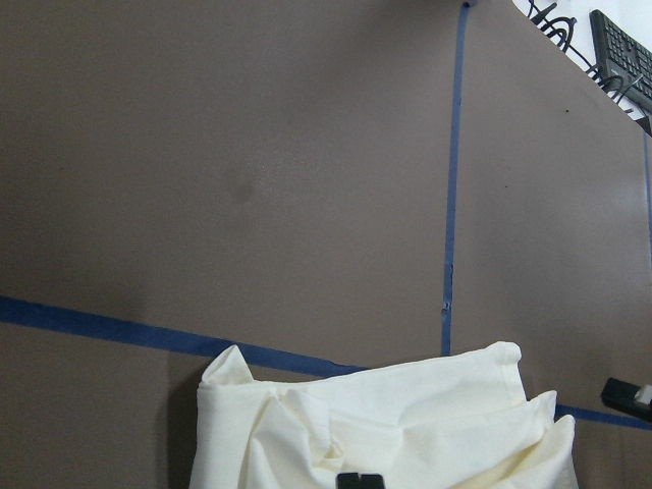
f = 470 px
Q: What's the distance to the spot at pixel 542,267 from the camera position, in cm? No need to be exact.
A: The camera is 44 centimetres from the spot at pixel 542,267.
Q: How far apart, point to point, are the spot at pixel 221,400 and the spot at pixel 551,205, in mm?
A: Around 393 millimetres.
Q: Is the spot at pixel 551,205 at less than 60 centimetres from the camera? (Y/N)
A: Y
